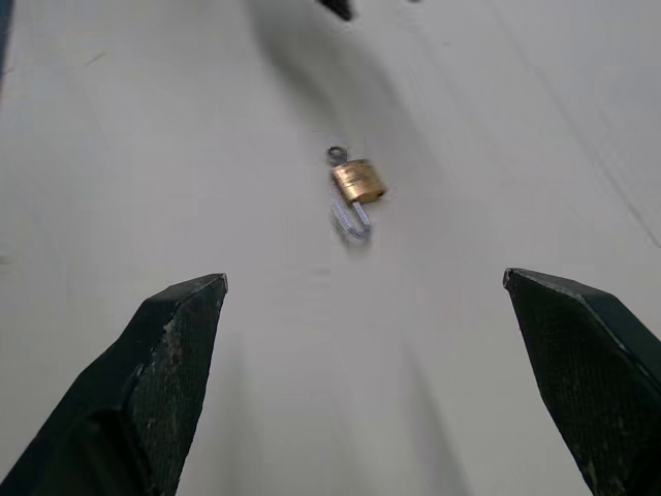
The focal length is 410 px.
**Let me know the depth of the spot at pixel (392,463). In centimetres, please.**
The depth is 16.5 cm.

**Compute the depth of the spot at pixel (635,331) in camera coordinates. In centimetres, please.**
Looks like 6.6 cm.

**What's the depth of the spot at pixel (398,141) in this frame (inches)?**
It's 10.3 in away.

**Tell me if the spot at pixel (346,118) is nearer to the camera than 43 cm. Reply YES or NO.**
YES

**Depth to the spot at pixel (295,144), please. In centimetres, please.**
Looks like 23.7 cm.

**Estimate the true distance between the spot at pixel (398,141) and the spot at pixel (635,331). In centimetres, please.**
I'd say 21.4 cm.

